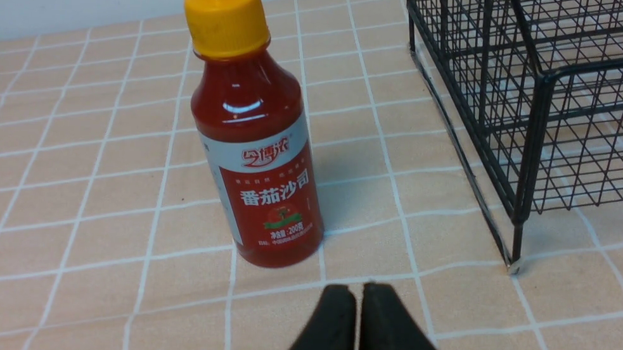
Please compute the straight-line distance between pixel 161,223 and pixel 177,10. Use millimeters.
305mm

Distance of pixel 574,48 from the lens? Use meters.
0.446m

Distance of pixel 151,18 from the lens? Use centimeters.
58.6cm

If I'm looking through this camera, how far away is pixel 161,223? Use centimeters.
35.7cm

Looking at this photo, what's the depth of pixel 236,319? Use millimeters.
294mm

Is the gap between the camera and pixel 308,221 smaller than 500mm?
Yes

